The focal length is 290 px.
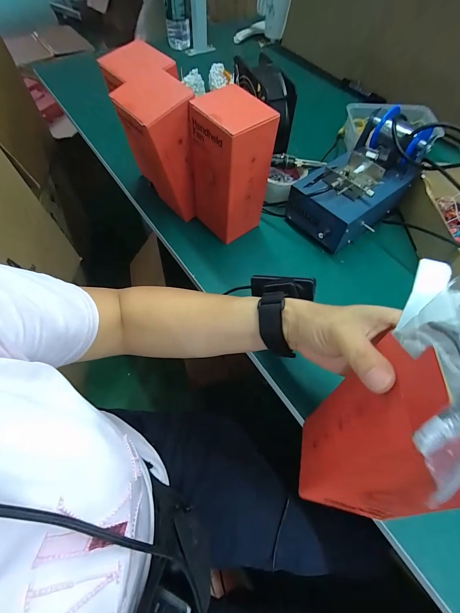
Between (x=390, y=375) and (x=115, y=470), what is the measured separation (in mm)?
198

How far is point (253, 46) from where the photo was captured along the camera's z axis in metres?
0.925

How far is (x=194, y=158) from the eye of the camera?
15.31 inches

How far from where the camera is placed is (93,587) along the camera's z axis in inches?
6.93

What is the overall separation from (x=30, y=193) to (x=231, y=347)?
682 millimetres

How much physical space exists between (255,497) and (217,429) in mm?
108

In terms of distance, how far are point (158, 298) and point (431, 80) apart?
97.5cm

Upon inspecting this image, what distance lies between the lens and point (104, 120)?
1509 millimetres

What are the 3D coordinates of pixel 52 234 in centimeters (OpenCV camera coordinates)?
(-48.7, -19.8, 78.6)

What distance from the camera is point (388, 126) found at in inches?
17.08

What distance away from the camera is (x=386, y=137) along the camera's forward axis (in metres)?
0.442

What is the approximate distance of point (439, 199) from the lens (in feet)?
1.580

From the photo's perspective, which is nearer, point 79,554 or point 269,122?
point 79,554

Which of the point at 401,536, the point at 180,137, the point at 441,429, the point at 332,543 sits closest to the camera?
the point at 441,429

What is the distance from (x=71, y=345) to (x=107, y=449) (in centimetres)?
10.9

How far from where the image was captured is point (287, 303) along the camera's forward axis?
0.280m

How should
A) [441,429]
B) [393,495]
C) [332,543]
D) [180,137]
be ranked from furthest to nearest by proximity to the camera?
[332,543] > [180,137] > [393,495] > [441,429]

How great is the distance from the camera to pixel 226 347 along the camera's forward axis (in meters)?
0.319

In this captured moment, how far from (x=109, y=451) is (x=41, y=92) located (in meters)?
1.533

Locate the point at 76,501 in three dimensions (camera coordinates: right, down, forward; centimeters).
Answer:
(-9.5, 12.0, 17.6)

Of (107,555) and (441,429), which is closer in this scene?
(441,429)

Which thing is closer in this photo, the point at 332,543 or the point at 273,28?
the point at 332,543

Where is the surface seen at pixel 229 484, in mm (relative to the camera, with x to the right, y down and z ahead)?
(-1, 265, 426)
